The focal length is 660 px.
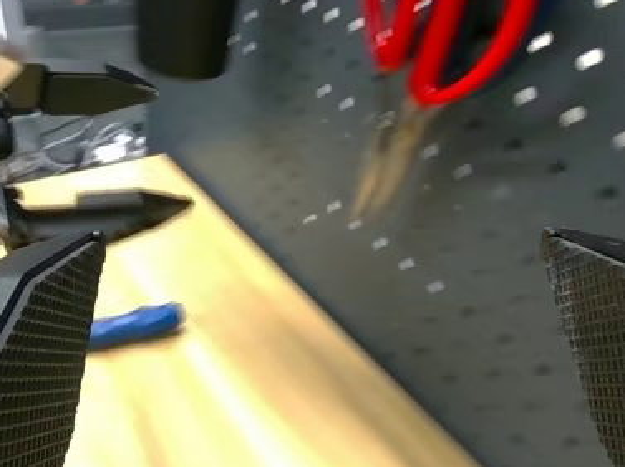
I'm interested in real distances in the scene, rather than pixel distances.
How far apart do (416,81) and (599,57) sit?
7.5cm

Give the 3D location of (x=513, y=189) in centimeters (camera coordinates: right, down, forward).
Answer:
(8.9, -2.0, 29.9)

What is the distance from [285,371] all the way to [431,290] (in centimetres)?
10.4

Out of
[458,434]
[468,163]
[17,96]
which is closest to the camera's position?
[17,96]

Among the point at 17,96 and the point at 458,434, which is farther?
the point at 458,434

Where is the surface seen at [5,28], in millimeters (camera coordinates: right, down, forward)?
(-93, -62, 187)

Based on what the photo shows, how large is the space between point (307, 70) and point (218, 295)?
0.560ft

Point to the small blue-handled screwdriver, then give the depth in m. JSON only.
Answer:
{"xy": [133, 325], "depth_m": 0.432}

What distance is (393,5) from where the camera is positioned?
11.77 inches

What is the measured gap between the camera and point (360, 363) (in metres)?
0.414

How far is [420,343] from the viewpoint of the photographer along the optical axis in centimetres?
40.7

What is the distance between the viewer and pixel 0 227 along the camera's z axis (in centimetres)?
23.4

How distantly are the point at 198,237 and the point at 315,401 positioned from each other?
176 millimetres

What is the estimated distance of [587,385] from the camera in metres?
0.099

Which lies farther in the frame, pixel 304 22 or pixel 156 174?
pixel 156 174

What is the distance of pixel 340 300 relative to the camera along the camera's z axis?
0.469 metres

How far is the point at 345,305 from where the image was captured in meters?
0.467

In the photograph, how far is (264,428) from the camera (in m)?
0.382
